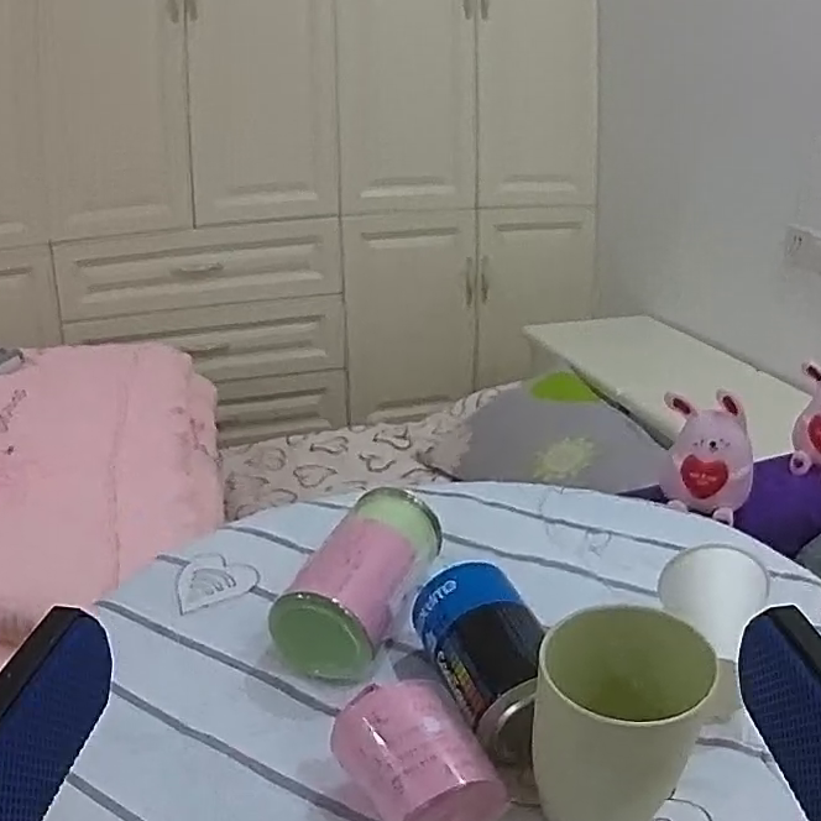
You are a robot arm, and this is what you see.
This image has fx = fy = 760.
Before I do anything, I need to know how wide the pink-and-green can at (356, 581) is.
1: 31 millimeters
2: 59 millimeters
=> 2
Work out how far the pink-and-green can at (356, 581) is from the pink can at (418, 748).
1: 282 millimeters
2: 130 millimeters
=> 2
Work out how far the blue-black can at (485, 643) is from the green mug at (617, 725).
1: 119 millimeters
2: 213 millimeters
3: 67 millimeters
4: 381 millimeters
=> 1
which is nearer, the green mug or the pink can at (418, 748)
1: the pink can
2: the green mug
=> 2
